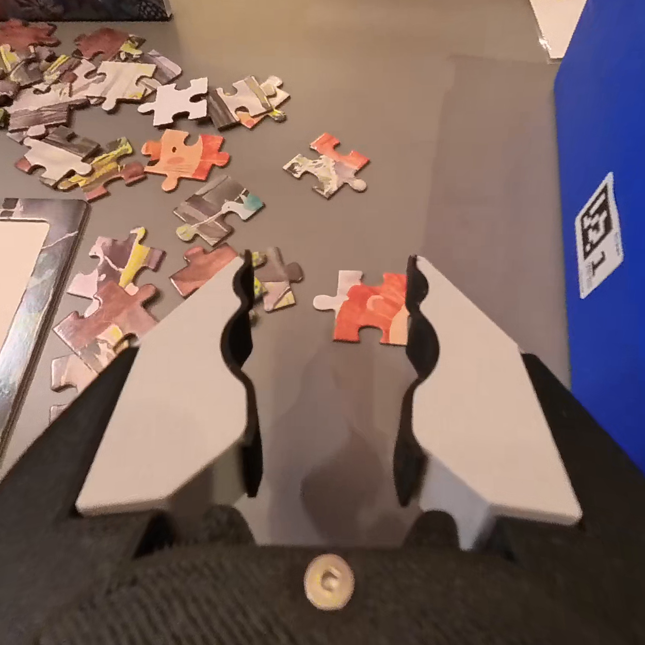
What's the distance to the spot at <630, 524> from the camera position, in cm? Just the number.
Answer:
6.1
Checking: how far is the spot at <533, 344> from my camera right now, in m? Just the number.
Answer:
0.172
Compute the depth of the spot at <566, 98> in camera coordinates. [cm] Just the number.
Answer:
20.4
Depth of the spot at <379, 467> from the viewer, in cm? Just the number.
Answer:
15.6
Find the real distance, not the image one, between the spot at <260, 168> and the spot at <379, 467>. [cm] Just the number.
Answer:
15.6
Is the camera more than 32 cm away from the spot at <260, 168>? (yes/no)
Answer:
no
